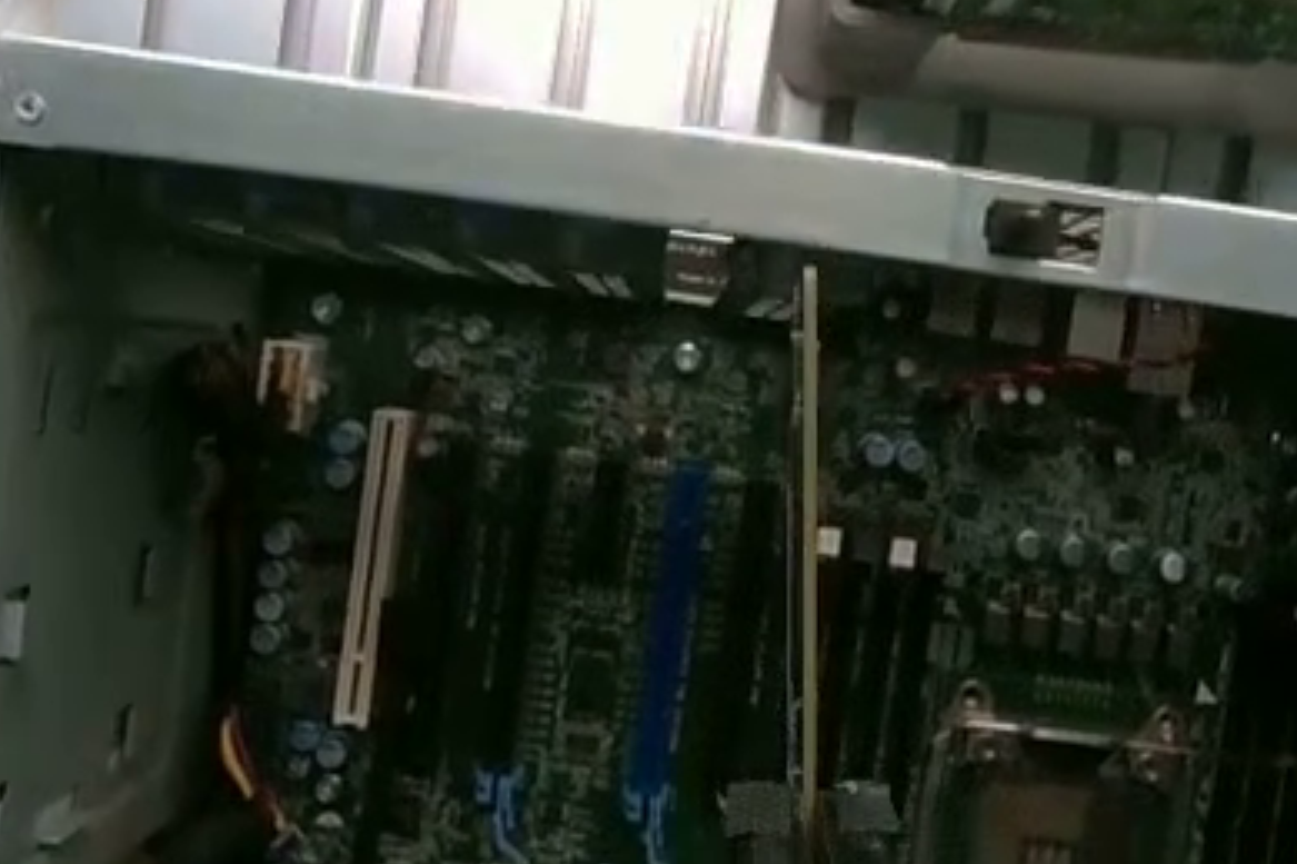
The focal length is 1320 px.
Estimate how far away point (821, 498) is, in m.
0.368
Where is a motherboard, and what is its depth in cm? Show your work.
Pixel: (528, 645)
Opposite edges: (245, 641), (1235, 647)
Span in the image = sqrt((1235 - 245)^2 + (647 - 641)^2) = 990 px
Actual span: about 27.7 cm
Depth = focal length * actual span / span in the image = 1320 * 27.7 / 990 = 36.9 cm
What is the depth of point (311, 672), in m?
0.364
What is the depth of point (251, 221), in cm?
26.9
